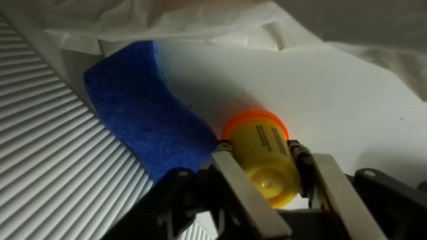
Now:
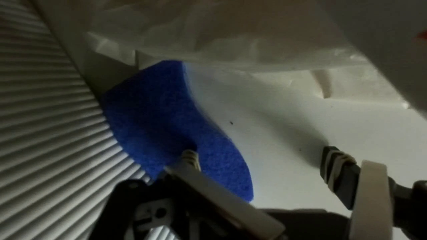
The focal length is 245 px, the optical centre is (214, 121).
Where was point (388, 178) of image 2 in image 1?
on the gripper
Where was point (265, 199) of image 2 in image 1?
hidden
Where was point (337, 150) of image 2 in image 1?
on the gripper
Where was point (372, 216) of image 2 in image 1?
on the gripper
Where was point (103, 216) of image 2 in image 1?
on the gripper
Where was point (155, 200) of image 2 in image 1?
on the gripper
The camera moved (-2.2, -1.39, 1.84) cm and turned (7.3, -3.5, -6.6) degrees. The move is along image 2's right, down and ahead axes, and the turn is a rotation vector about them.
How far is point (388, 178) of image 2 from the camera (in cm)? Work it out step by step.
Match in image 1: it moves with the camera, so can't triangulate
Estimated depth ~ 11.6 cm
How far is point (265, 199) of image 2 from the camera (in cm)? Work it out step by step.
Match in image 1: hidden, so can't triangulate
Estimated depth ~ 18.3 cm
